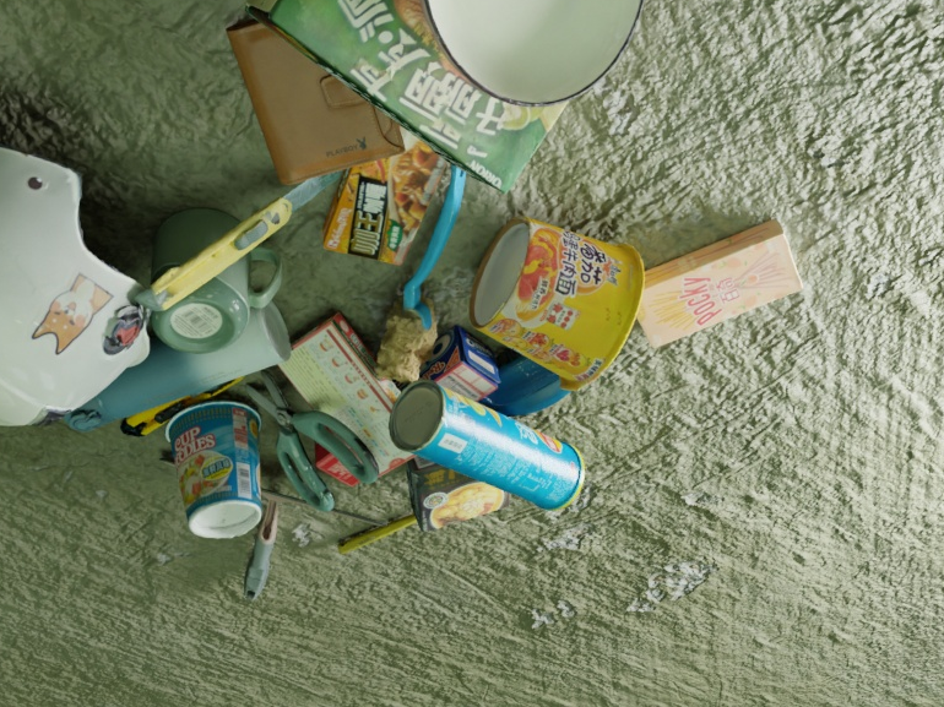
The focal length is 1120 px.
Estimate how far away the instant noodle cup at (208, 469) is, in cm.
111.3
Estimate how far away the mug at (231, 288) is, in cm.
95.7
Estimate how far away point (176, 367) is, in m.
1.01
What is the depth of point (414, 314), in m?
0.99
